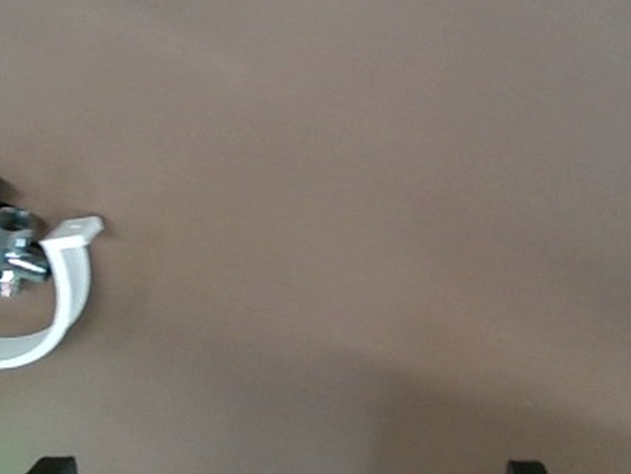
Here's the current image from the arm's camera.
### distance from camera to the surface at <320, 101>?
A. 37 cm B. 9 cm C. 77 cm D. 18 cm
A. 37 cm

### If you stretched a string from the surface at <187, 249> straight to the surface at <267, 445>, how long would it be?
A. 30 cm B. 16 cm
B. 16 cm

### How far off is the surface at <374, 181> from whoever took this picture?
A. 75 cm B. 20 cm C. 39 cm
C. 39 cm

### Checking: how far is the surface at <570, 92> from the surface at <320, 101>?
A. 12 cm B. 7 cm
A. 12 cm

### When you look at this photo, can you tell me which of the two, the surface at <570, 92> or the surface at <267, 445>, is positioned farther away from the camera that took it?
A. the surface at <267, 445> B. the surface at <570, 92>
A. the surface at <267, 445>

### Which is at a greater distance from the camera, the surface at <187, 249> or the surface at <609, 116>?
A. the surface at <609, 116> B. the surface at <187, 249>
B. the surface at <187, 249>

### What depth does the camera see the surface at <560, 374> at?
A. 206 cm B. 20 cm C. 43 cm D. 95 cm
C. 43 cm

